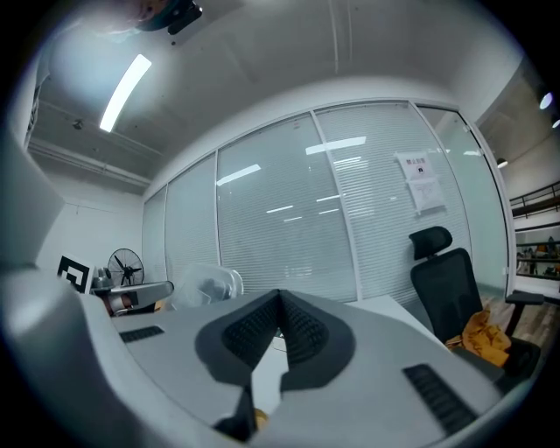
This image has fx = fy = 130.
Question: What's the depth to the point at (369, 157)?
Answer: 85.0 cm

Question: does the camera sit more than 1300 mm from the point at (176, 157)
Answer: yes

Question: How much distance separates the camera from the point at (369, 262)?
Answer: 76.7 cm

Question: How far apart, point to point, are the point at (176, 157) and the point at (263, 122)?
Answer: 163.2 cm

